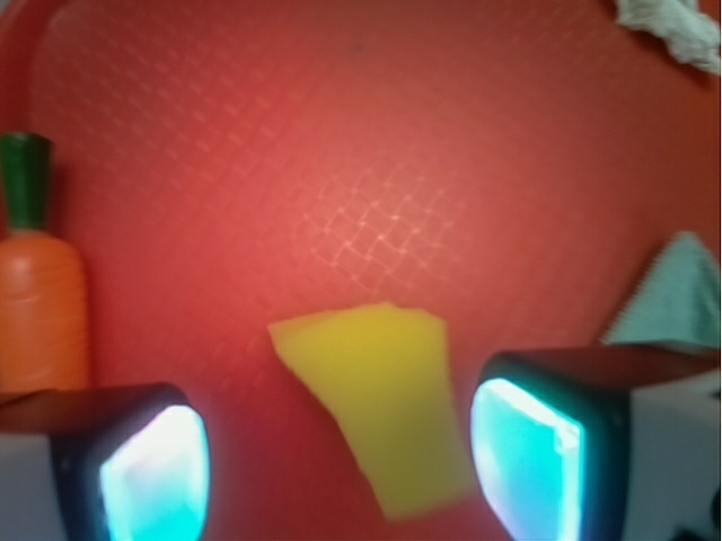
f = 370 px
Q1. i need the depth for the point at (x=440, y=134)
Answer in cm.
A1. approximately 13.2 cm

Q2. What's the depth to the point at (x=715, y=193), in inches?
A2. approximately 5.3 in

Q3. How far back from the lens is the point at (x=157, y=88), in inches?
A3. approximately 5.1 in

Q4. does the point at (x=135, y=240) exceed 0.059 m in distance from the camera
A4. yes

